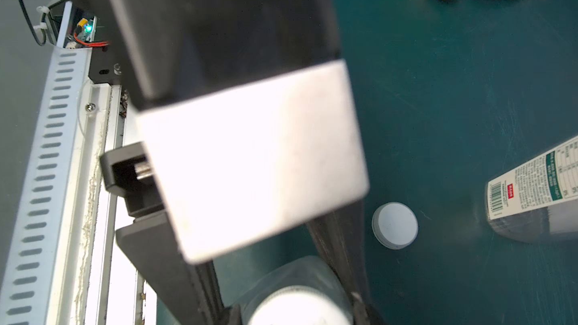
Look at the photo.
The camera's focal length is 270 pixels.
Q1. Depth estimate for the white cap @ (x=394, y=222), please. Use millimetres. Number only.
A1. 258

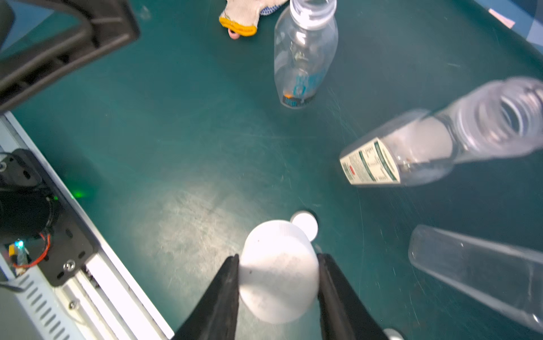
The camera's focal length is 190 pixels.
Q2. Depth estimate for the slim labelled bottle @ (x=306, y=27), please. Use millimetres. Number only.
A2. 184

